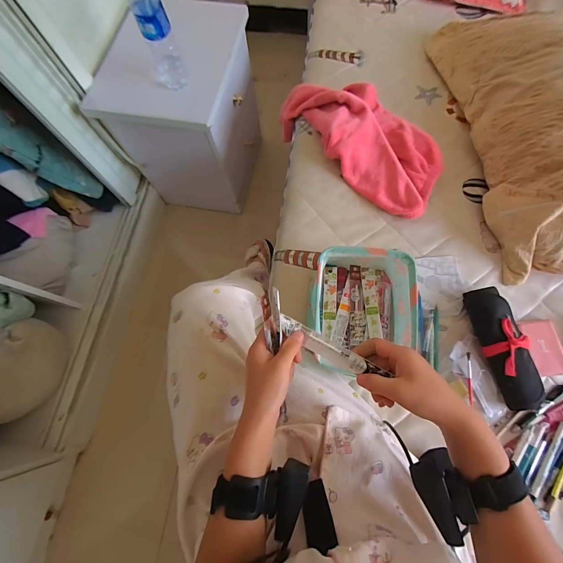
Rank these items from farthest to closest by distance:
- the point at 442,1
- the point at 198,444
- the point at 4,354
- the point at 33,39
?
the point at 442,1 > the point at 4,354 > the point at 33,39 > the point at 198,444

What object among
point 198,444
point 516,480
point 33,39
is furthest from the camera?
point 33,39

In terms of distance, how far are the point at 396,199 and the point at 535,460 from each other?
53.1cm

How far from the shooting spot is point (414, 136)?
658 millimetres

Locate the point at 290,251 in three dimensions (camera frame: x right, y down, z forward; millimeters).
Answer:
(22, -64, 627)

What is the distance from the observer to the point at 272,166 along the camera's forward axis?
1340 mm

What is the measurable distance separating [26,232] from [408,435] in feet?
3.617

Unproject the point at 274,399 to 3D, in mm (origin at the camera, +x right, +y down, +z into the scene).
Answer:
(-7, 129, 318)

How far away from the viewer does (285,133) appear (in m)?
0.828

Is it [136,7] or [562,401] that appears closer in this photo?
[562,401]

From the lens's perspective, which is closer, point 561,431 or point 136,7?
point 561,431

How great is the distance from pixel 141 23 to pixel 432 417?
0.863 m

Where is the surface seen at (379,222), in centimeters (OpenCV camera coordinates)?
(21.9, -13.1, 64.6)

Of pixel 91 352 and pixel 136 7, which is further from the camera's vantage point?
pixel 91 352

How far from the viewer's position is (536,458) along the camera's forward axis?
46.9 centimetres

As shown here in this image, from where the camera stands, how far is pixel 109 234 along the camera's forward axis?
112.9cm

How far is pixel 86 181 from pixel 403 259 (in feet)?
3.166

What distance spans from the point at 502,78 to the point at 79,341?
131.1cm

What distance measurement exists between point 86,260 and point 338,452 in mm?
1046

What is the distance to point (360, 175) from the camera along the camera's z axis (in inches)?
26.22

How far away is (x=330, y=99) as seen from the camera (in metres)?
0.689

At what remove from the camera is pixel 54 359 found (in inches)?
33.51

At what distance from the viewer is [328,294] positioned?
569mm
